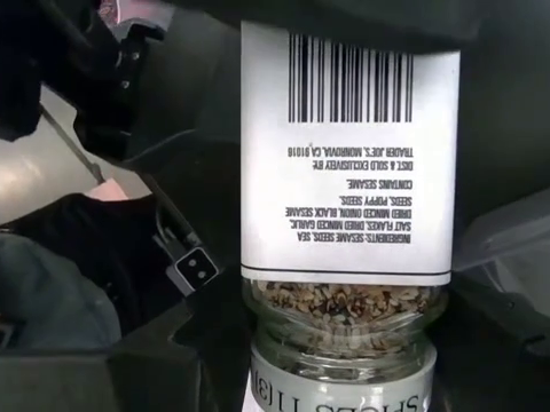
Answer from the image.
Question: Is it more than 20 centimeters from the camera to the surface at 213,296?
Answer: no

